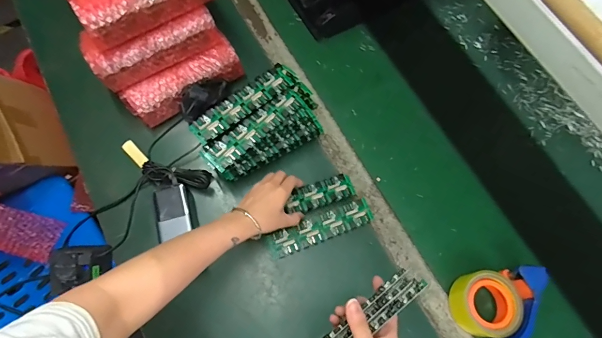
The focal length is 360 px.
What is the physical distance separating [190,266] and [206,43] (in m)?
0.40

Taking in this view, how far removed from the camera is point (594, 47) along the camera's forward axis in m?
0.22

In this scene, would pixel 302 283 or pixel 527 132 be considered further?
pixel 527 132

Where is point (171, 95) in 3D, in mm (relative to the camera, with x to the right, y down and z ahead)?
(-225, -128, 643)

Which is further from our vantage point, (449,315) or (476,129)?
(476,129)

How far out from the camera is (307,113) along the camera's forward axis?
625 mm

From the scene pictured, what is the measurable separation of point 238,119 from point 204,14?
0.19m

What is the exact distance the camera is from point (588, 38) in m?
0.22

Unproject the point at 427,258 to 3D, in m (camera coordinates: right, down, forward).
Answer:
(0.215, 0.152, 0.603)

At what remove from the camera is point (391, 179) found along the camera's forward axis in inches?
25.96

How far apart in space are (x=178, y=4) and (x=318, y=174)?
358mm

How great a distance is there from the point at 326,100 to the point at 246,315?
417 mm

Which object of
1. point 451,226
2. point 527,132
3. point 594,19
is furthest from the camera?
point 527,132

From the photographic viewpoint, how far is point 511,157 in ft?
2.35

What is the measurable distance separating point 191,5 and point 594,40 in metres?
0.56

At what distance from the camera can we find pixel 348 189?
2.046 ft

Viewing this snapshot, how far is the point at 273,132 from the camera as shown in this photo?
60.3 centimetres

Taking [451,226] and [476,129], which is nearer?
[451,226]

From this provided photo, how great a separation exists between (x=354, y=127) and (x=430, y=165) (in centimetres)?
15.9

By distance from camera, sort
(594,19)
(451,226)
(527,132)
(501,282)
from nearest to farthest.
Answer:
(594,19)
(501,282)
(451,226)
(527,132)

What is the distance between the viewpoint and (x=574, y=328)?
1.828 ft

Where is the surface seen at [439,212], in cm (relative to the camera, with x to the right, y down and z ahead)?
(24.8, 7.8, 63.9)

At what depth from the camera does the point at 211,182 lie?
25.51 inches
